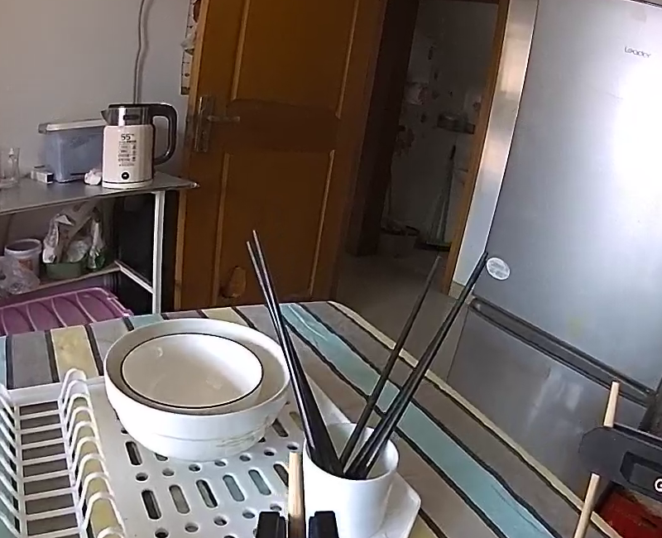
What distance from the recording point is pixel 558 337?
101.4 centimetres

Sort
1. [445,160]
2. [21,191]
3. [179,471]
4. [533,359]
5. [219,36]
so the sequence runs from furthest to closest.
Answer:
1. [445,160]
2. [219,36]
3. [21,191]
4. [533,359]
5. [179,471]

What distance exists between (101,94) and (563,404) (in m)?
1.670

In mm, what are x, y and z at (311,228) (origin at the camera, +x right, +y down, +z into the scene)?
(-76, -162, 2037)

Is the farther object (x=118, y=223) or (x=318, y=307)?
(x=118, y=223)

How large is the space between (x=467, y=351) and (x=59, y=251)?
1.265 m

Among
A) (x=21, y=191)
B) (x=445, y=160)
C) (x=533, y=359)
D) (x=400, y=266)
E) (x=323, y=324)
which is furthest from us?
(x=445, y=160)

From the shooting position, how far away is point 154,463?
377mm

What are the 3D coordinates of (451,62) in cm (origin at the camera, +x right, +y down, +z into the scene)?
(90.3, -160.6, 358.6)

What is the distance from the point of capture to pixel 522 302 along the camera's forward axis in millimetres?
1070

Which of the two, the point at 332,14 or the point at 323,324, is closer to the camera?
the point at 323,324

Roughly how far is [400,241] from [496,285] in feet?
8.808

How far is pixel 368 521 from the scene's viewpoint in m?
0.324

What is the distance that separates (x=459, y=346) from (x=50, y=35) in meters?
1.561

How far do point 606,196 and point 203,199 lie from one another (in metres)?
1.182

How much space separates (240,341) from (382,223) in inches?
132.04

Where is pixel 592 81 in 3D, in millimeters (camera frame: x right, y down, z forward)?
(526, -413, 899)

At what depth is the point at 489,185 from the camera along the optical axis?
293.3cm

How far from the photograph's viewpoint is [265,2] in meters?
1.511

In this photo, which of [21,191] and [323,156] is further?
[323,156]

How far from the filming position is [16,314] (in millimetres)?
1367

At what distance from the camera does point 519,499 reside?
41.5 centimetres

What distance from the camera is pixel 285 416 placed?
18.55 inches
